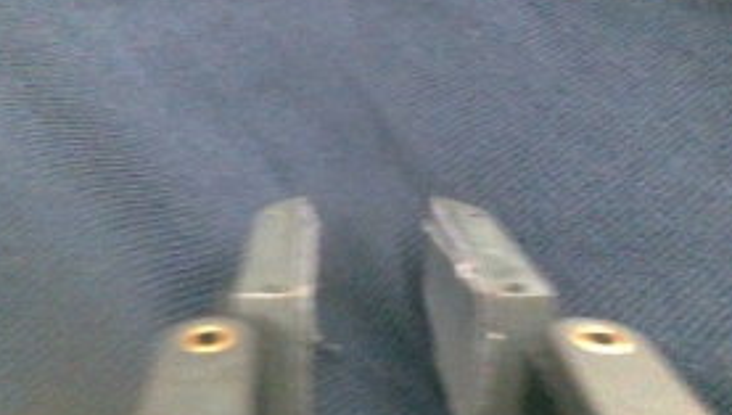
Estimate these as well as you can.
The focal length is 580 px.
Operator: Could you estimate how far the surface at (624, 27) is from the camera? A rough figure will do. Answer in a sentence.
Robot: In camera coordinates, the surface at (624, 27) has a depth of 6 inches.
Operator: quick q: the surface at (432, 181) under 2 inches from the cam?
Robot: no
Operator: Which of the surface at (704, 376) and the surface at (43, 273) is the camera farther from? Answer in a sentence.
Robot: Of the surface at (704, 376) and the surface at (43, 273), the more remote from the camera is the surface at (43, 273).
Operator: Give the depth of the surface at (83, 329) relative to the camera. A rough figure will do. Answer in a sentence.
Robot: The camera sees the surface at (83, 329) at a depth of 4 inches.
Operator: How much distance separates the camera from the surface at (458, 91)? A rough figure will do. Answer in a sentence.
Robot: From where the picture was taken, the surface at (458, 91) is about 6 inches away.
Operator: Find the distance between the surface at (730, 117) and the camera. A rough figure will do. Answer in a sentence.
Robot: The scene depth at the surface at (730, 117) is 5 inches.
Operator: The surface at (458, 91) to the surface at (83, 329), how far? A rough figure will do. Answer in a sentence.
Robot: The direct distance between the surface at (458, 91) and the surface at (83, 329) works out to 4 inches.
